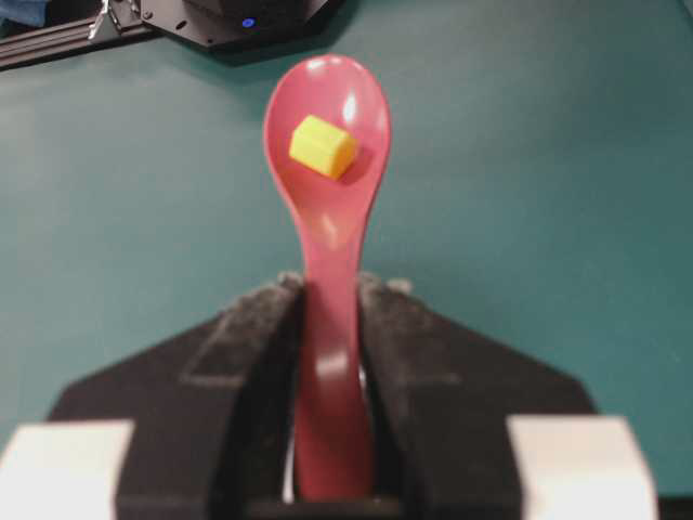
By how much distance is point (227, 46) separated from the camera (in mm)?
580

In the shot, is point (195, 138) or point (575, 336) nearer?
point (575, 336)

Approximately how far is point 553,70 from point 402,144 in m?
0.136

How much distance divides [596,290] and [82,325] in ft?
1.105

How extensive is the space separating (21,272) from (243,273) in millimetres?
166

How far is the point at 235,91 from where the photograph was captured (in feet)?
1.889

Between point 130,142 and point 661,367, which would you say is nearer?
point 661,367

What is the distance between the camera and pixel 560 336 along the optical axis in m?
0.427

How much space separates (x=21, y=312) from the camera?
488 mm

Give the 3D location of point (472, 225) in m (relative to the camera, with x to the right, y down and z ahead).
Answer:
(0.089, -0.030, 0.478)

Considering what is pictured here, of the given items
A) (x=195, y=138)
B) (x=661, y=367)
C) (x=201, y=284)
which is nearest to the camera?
(x=661, y=367)

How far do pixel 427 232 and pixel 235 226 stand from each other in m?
0.136

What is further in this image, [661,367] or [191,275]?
[191,275]

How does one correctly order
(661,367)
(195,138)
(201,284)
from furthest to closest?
(195,138)
(201,284)
(661,367)

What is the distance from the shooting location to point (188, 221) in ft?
1.677

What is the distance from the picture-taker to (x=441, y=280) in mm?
458

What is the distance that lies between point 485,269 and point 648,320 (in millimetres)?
102

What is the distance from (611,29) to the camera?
56.2 centimetres

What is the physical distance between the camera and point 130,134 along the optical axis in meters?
0.565

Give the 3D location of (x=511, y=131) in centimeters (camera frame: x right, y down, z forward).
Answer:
(12.5, -10.2, 51.7)

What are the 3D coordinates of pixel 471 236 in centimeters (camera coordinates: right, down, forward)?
(8.7, -2.3, 47.4)

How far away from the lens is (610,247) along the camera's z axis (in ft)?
1.495
